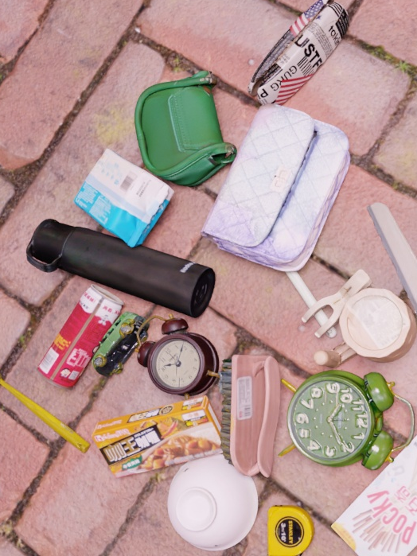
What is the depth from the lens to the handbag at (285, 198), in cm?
90.4
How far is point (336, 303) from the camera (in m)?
0.87
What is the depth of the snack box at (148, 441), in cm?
90.8
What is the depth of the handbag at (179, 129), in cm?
94.8
